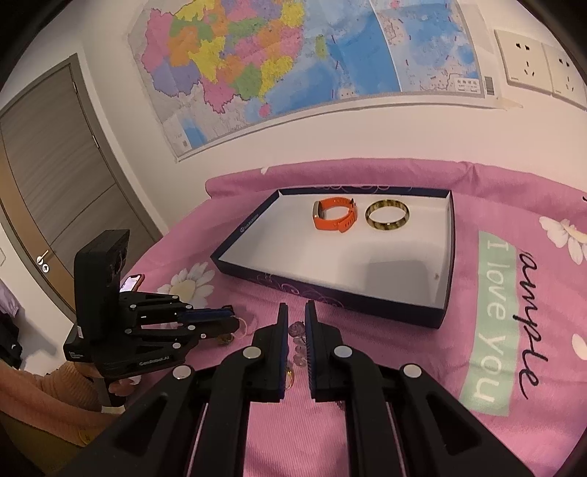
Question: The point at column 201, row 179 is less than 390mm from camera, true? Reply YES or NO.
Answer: NO

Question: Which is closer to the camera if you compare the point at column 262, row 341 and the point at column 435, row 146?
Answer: The point at column 262, row 341

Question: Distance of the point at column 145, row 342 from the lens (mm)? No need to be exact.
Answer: 146mm

